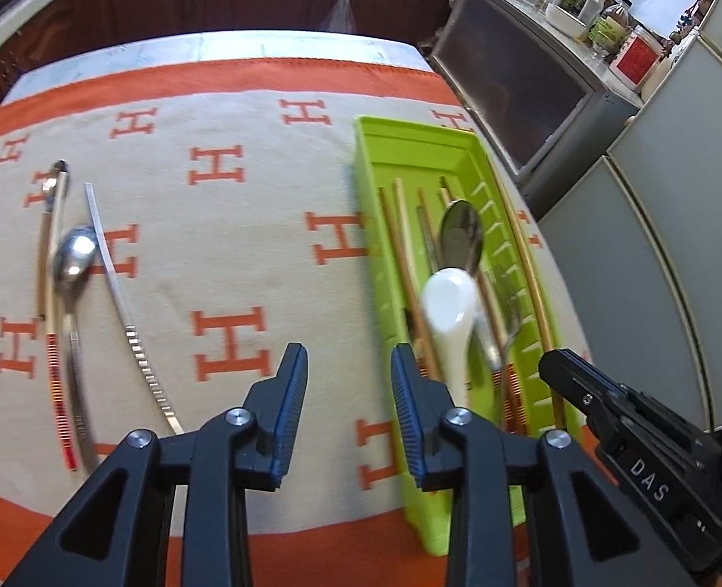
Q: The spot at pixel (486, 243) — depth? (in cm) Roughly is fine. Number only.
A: 26
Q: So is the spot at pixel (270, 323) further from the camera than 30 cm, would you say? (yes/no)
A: No.
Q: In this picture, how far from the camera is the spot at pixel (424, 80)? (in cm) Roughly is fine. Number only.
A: 37
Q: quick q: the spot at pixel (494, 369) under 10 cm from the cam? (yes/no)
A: No.
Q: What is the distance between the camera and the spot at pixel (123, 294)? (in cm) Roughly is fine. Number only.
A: 18
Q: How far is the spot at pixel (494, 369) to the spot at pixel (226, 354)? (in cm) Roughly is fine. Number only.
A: 17
